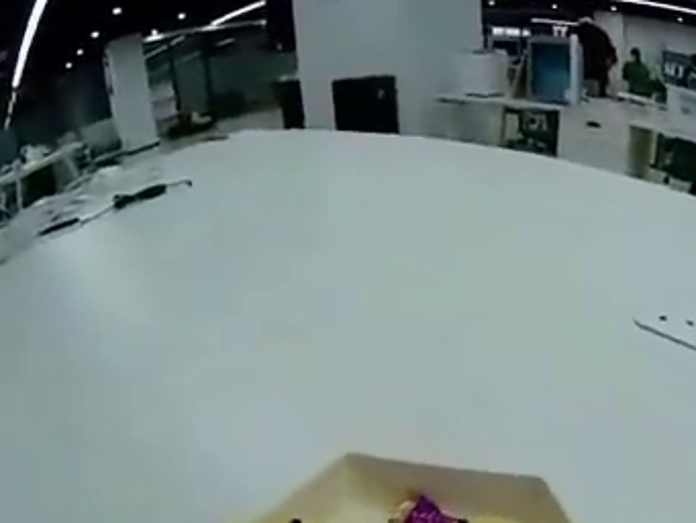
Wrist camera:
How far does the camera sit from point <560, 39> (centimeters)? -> 182.4cm
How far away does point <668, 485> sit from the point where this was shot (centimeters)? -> 19.5cm
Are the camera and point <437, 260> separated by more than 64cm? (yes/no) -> no
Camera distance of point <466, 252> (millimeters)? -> 516mm
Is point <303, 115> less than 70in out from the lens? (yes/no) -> no
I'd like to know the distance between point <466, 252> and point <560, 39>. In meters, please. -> 1.976m
